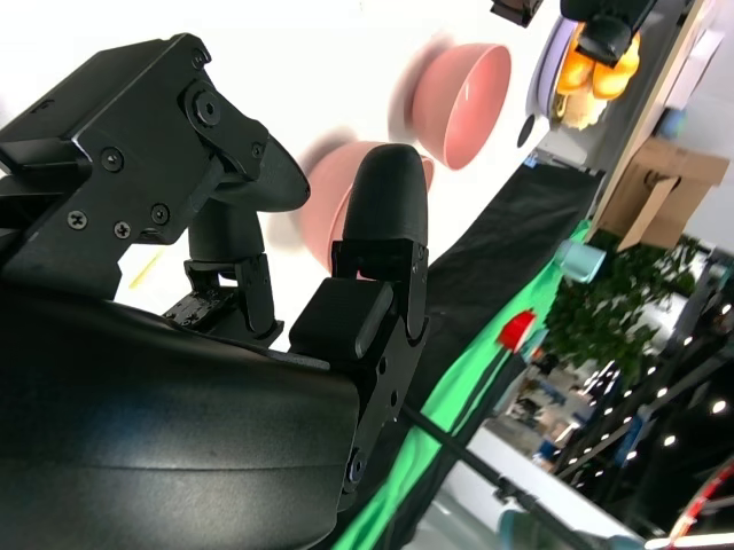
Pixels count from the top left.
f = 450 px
<question>What depth would a depth sensor at the camera report for the spot at (709, 482)?
(1) 4.688 m
(2) 12.822 m
(3) 2.835 m
(4) 7.753 m</question>
<answer>(1)</answer>
<question>What depth would a depth sensor at the camera report for the spot at (651, 67)?
(1) 1.624 m
(2) 0.885 m
(3) 0.483 m</question>
<answer>(1)</answer>
<question>What depth would a depth sensor at the camera report for the spot at (265, 461)?
(1) 0.050 m
(2) 0.023 m
(3) 0.072 m
(4) 0.034 m</question>
<answer>(3)</answer>
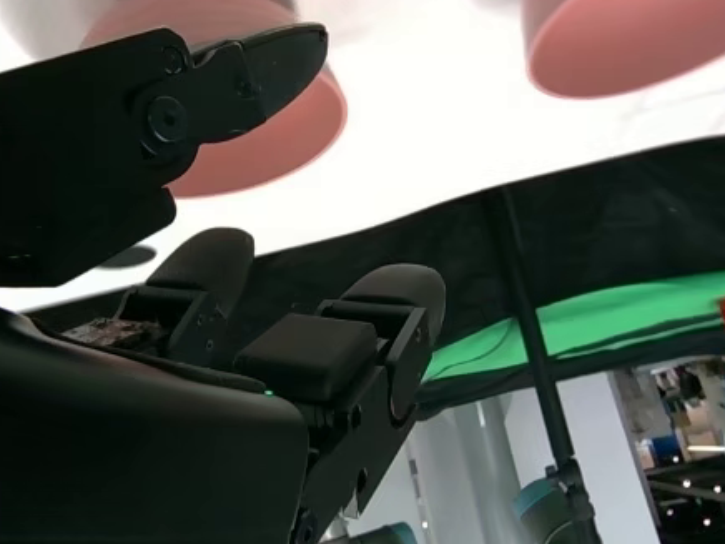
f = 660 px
<question>What depth would a depth sensor at the camera report for the spot at (537, 70)?
(1) 0.564 m
(2) 0.280 m
(3) 0.139 m
(4) 0.069 m</question>
<answer>(2)</answer>
<question>What depth would a depth sensor at the camera report for the spot at (700, 93)?
(1) 1.042 m
(2) 0.104 m
(3) 0.483 m
(4) 0.224 m</question>
<answer>(3)</answer>
<question>What depth would a depth sensor at the camera report for the spot at (652, 29)?
(1) 0.689 m
(2) 1.498 m
(3) 0.317 m
(4) 0.146 m</question>
<answer>(3)</answer>
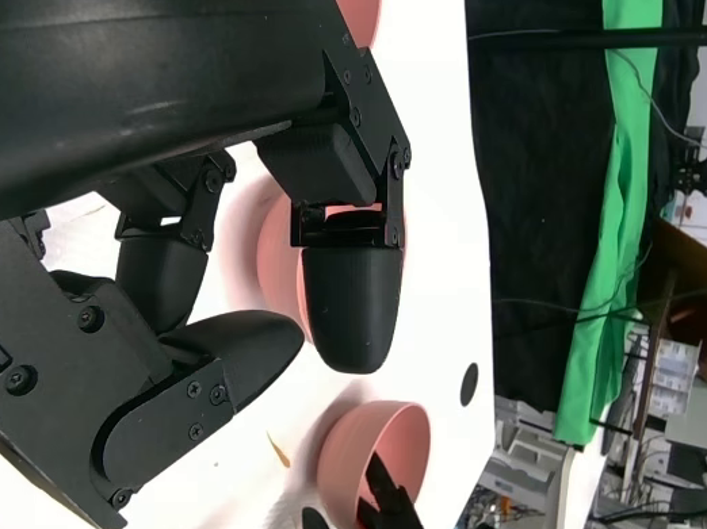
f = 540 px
<question>What depth would a depth sensor at the camera report for the spot at (470, 57)?
(1) 0.817 m
(2) 1.158 m
(3) 0.576 m
(4) 1.643 m</question>
<answer>(1)</answer>
<question>What depth would a depth sensor at the camera report for the spot at (434, 171)?
(1) 0.353 m
(2) 0.514 m</question>
<answer>(2)</answer>
<question>What depth would a depth sensor at the camera report for the spot at (696, 226)?
(1) 1.655 m
(2) 3.590 m
(3) 7.789 m
(4) 0.763 m</question>
<answer>(1)</answer>
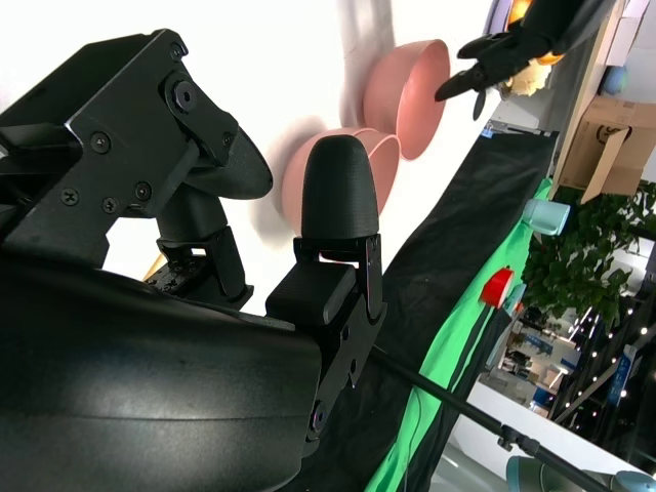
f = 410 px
<question>What depth would a depth sensor at the camera report for the spot at (563, 360)?
(1) 5.785 m
(2) 15.002 m
(3) 3.592 m
(4) 9.316 m</question>
<answer>(3)</answer>
<question>What depth would a depth sensor at the camera report for the spot at (411, 368)?
(1) 0.409 m
(2) 0.842 m</question>
<answer>(2)</answer>
<question>What depth would a depth sensor at the camera report for the spot at (391, 66)?
(1) 0.378 m
(2) 0.691 m</question>
<answer>(1)</answer>
